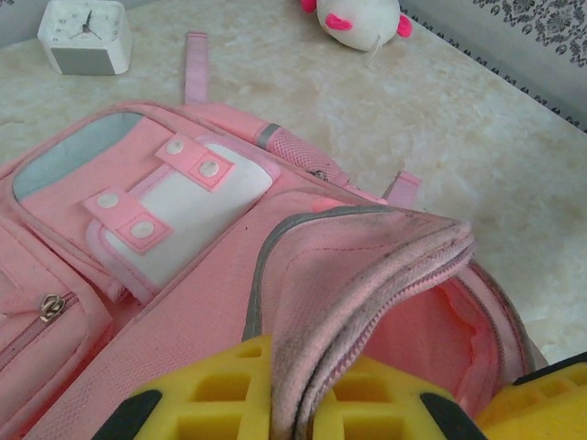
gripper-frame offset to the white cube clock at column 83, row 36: 9.1 in to the left, 3.3 in up and 14.8 in forward
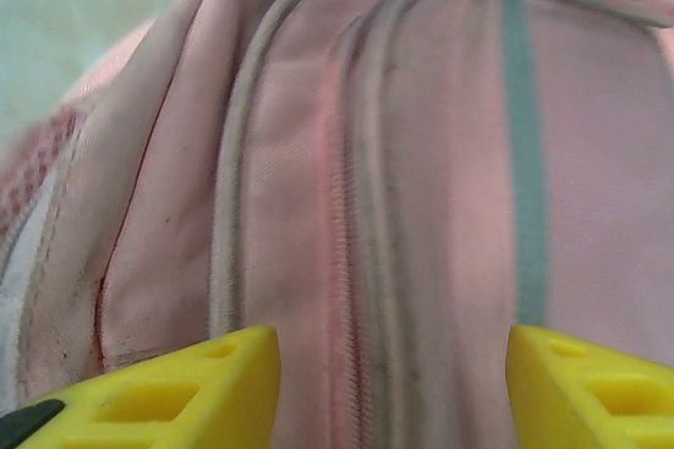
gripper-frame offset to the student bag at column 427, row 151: 0.4 in to the right, 0.5 in up and 2.6 in forward
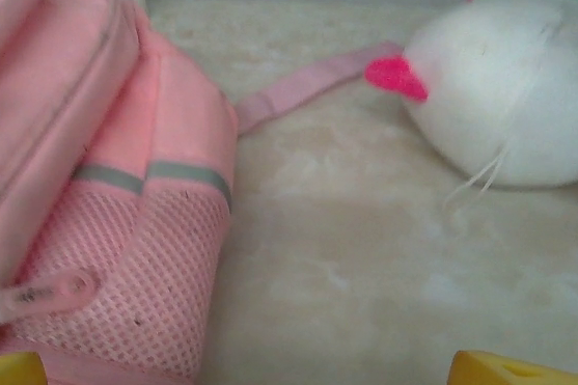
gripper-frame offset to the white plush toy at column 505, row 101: 4.7 in to the right, 1.6 in up and 4.8 in forward
